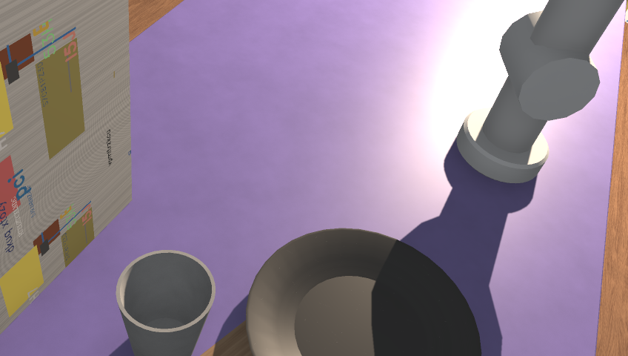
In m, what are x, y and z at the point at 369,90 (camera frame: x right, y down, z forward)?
(0.081, -0.127, 0.905)

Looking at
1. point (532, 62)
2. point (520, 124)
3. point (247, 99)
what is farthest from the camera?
point (247, 99)

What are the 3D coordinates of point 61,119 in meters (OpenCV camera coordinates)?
(-0.200, -0.046, 0.492)

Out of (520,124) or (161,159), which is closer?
(161,159)

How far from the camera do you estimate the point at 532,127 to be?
0.78 m

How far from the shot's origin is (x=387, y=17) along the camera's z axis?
1060mm

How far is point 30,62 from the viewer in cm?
42.9

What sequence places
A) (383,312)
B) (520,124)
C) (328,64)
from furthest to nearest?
(328,64)
(520,124)
(383,312)

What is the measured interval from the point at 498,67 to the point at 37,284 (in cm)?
76.5

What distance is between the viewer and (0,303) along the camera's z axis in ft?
1.73

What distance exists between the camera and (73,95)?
0.49m

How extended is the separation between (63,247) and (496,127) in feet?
1.76

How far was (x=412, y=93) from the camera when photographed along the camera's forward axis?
92.1 cm

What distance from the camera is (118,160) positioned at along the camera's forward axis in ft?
2.00

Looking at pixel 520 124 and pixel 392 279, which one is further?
pixel 520 124

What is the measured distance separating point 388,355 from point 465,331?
0.08 metres

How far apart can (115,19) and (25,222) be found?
0.595ft

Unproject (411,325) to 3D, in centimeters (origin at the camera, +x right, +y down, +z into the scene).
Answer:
(9.9, 15.1, 63.4)

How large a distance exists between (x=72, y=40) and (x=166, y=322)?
0.27m

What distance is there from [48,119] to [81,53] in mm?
57

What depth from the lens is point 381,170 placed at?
0.79 meters

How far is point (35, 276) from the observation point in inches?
22.04
